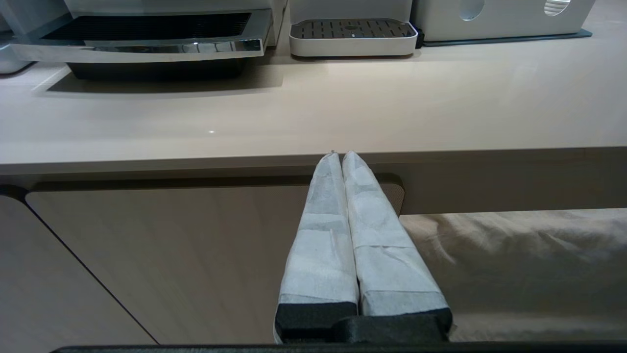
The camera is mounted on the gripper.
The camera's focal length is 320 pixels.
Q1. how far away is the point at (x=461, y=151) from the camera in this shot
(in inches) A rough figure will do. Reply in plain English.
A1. From the viewpoint of this photo, the point at (x=461, y=151) is 12 inches away.

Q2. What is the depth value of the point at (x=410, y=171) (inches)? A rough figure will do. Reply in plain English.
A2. Seen from the camera, the point at (x=410, y=171) lies at a depth of 13 inches.

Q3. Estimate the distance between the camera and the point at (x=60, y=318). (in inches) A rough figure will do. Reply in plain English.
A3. In this image, the depth of the point at (x=60, y=318) is roughly 21 inches.

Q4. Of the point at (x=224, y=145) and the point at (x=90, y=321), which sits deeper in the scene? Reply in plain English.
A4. Seen from the camera, of the point at (x=224, y=145) and the point at (x=90, y=321) the further one is the point at (x=90, y=321).

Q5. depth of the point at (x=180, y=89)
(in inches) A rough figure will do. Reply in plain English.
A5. The depth of the point at (x=180, y=89) is 16 inches.

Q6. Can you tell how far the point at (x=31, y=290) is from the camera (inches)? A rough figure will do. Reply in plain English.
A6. The point at (x=31, y=290) has a depth from the camera of 18 inches.

